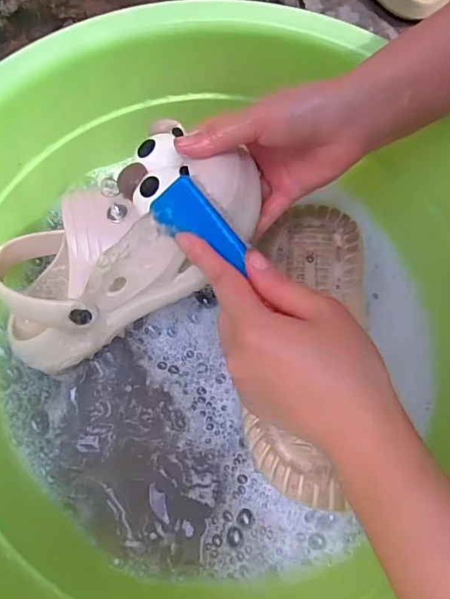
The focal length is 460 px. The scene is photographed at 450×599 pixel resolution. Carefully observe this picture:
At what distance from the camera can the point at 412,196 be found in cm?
37.6

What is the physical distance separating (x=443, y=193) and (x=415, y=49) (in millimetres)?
120

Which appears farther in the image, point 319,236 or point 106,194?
point 319,236

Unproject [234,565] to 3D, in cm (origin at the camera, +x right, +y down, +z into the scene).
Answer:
(0.7, 20.1, 35.7)

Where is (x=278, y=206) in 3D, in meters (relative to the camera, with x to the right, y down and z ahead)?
(0.040, -0.070, 0.346)

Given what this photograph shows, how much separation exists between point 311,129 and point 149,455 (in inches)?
10.90

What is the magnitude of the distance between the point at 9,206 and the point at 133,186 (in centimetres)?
14.3

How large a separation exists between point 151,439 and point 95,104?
0.273 m

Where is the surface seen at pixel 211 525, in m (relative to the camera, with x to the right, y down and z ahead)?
(-0.011, 0.176, 0.365)

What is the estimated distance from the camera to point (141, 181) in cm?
31.2

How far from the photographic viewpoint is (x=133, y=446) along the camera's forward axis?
0.377m

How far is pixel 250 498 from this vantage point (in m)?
0.365

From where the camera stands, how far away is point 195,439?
377mm

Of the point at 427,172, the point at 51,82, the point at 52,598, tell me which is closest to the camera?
the point at 52,598

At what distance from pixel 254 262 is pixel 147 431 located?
0.627 feet

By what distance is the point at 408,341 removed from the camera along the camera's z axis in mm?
399

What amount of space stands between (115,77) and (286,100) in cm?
13.8

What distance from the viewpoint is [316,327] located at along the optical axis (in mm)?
233

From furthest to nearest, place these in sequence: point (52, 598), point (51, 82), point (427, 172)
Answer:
point (427, 172) → point (51, 82) → point (52, 598)

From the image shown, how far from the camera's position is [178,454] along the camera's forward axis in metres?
0.374

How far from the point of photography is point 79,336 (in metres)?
0.348

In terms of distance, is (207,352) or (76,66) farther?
(207,352)

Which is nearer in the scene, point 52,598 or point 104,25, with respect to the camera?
point 52,598
